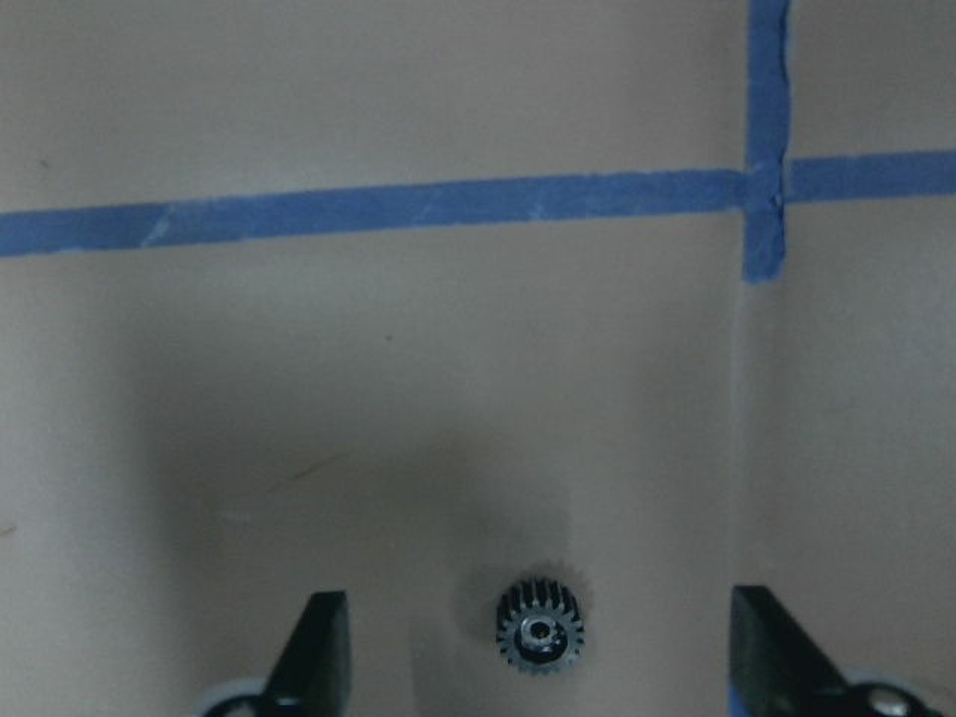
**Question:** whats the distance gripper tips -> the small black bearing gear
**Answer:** 0.021 meters.

